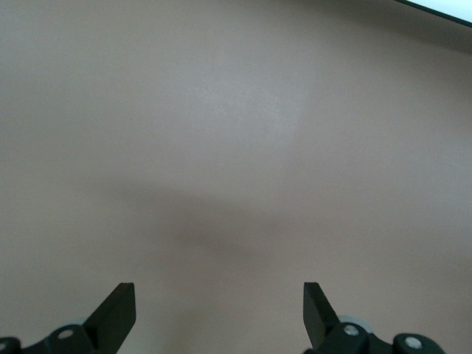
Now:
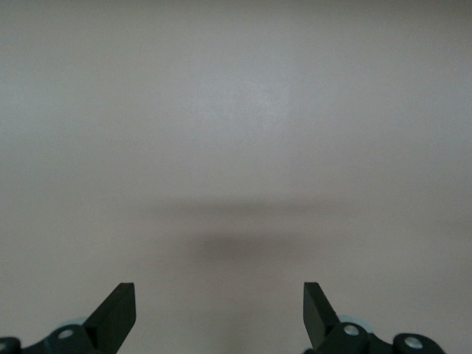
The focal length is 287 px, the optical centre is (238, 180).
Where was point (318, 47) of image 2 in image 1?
[338, 79]
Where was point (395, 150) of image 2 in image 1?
[378, 193]
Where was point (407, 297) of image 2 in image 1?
hidden
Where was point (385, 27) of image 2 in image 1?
[399, 80]
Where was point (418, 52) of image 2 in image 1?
[420, 112]
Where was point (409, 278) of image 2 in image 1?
[358, 310]
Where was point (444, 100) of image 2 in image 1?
[430, 160]
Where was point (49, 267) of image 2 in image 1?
[7, 219]
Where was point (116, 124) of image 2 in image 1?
[123, 92]
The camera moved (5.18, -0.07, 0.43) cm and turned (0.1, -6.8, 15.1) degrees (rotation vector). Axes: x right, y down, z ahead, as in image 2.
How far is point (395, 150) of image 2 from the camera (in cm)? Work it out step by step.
Same point in image 1: (378, 193)
Lens distortion: small
Without the rotation = (378, 193) rotated by (-0.1, 6.8, -15.1) degrees = (421, 150)
Shift in x = 421 - 395 = 26 px
Pixels from centre = 421 - 238 = 183 px
Depth = (focal length · move right - pixels from centre · move ahead) / shift = (287 · 5.18 - 183 · 0.43) / 26 = (1486.66 - 78.69) / 26 = 1407.97 / 26 = 54.2 cm
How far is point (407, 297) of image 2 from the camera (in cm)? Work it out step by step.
Same point in image 1: hidden, so can't triangulate
Depth by eye ≈ 58.8 cm
